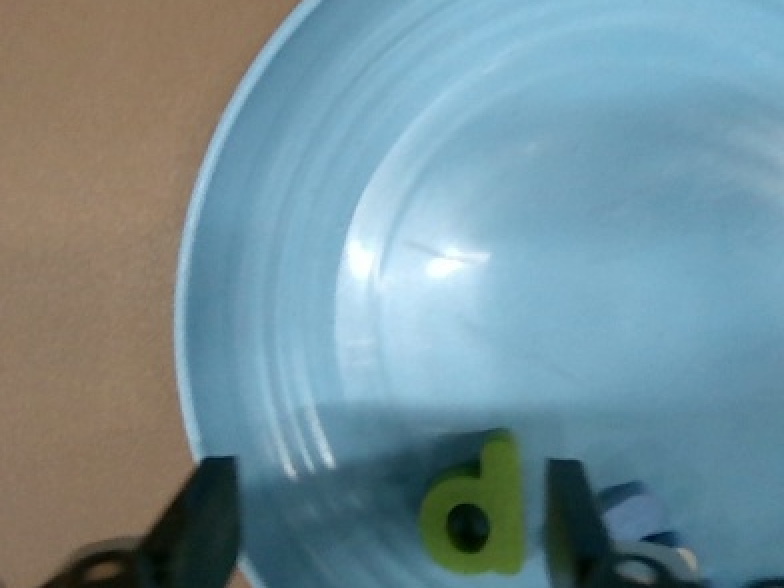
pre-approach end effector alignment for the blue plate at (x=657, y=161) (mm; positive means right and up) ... [+61, +76]
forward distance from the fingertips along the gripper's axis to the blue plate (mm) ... 21
